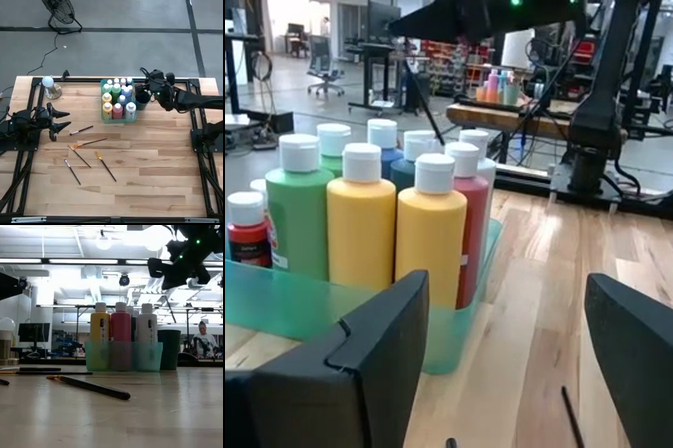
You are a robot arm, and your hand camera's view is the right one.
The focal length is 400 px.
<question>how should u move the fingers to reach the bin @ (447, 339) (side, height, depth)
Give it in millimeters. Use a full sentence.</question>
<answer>For the tool tip to get to the bin @ (447, 339), move it 31 millimetres left, 132 millimetres down and 168 millimetres forward.</answer>
